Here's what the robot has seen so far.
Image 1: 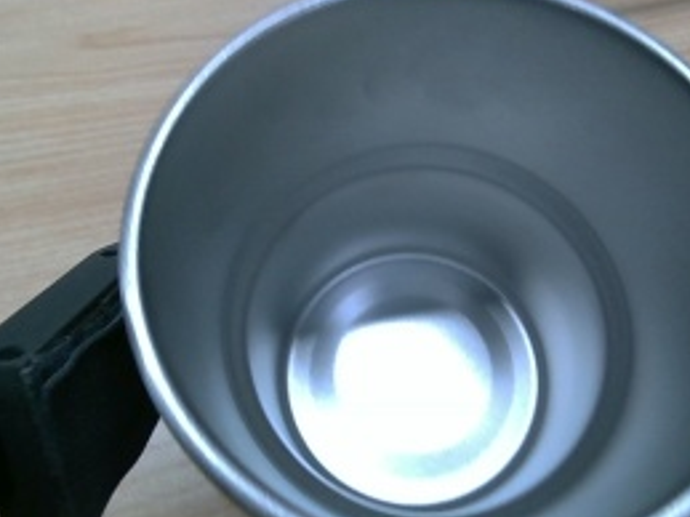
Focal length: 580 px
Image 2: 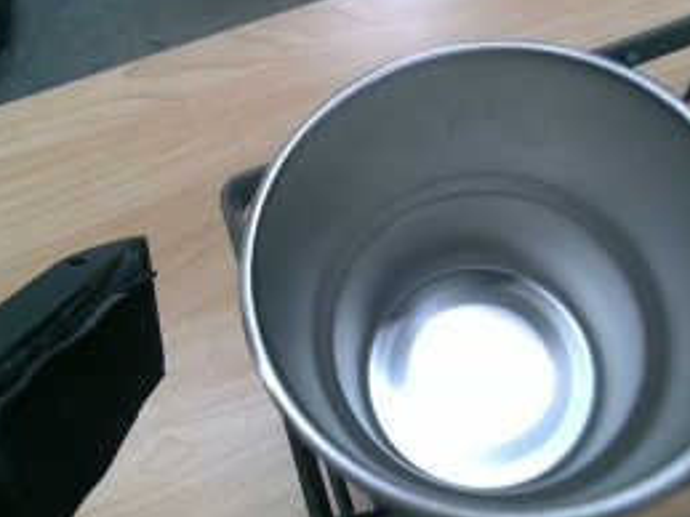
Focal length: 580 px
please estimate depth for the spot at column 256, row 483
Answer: roughly 8.1 inches
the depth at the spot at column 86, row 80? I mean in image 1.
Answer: roughly 7.3 inches
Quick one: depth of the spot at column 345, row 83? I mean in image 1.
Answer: roughly 3.4 inches
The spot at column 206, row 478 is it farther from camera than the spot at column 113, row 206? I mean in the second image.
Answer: nope
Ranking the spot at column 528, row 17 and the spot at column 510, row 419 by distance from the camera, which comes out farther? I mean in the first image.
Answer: the spot at column 510, row 419
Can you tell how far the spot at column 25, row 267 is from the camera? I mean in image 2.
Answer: roughly 10.1 inches
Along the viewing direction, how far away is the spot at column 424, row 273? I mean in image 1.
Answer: roughly 5.1 inches
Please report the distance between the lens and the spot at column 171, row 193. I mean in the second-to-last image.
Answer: roughly 2.9 inches
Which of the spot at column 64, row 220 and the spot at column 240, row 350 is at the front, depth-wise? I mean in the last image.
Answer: the spot at column 240, row 350
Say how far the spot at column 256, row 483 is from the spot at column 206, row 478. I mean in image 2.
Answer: roughly 0.7 inches
